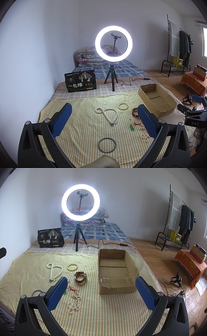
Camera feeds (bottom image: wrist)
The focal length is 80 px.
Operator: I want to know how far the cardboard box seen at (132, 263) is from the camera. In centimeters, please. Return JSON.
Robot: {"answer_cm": 39.5}
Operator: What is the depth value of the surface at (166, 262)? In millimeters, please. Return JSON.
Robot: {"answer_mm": 1124}
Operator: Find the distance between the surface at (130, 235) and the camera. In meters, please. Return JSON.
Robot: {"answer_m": 1.908}
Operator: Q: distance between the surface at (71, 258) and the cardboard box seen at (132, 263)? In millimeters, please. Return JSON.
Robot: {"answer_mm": 354}
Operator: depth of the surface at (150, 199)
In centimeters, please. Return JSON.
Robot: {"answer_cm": 137.1}
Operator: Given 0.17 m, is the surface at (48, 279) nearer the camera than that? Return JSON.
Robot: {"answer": false}
